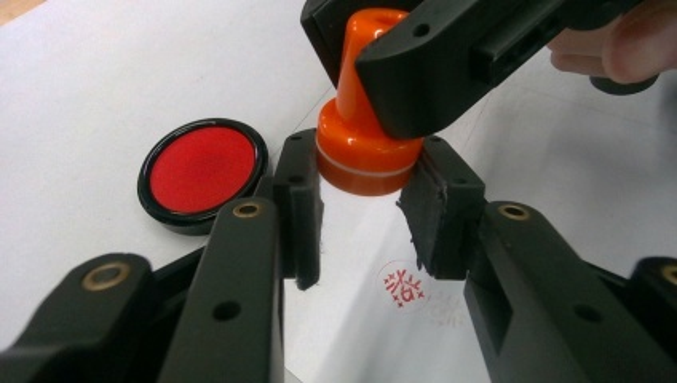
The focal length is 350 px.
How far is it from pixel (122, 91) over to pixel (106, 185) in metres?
0.082m.
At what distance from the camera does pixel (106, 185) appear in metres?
0.195m.
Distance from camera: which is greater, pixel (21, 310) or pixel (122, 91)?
Pixel (122, 91).
